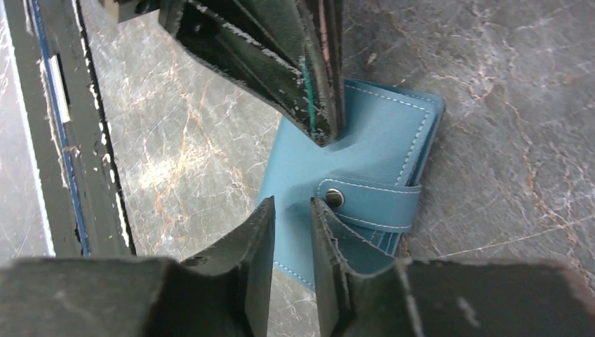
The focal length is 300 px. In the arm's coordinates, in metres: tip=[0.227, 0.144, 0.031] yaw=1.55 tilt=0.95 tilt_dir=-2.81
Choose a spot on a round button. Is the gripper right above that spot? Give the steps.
Round button: pixel (335, 199)
Where the gripper would land: (298, 202)
Offset right in the picture ≈ 0.021 m
Offset up in the picture ≈ 0.002 m
Picture right, in the arm's axes = (cos(yaw), sin(yaw)) = (cos(1.55), sin(1.55)) = (0.021, 1.000)
Picture up, in the arm's axes = (-sin(yaw), cos(yaw)) = (-1.000, 0.021)
Move = offset right × picture right + offset up × picture up = 0.021 × (0.021, 1.000) + 0.002 × (-1.000, 0.021) = (-0.002, 0.021) m
New position = tip + move = (0.227, 0.144) + (-0.002, 0.021) = (0.225, 0.165) m
Distance to move = √((-0.002)² + 0.021²) = 0.021 m
Lined up (within 0.02 m)? 0.021 ≥ 0.02, so no
